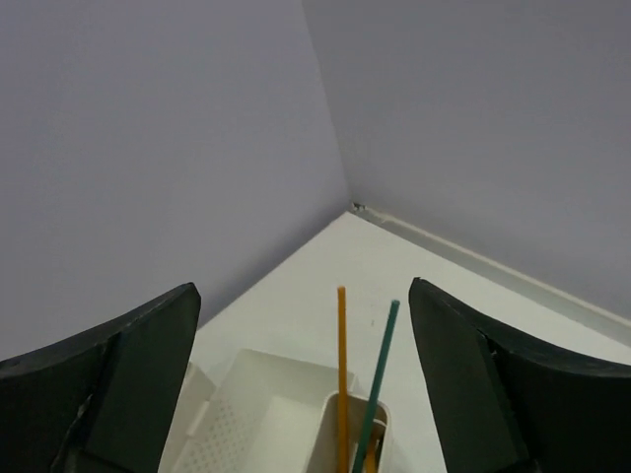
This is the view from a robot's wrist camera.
Prompt: Are my finger tips less than 8 centimeters off from the thin plastic utensil at (371, 408)? Answer yes or no.
Response: no

Prompt: How far is the orange stick at (342, 399) laterally from where the fingertips are, in cm? A rough figure will do.
Response: right: 2 centimeters

Prompt: How far away does the orange stick at (342, 399) sit from the point where this was shot, in cm? A rough figure will do.
Response: 26 centimeters

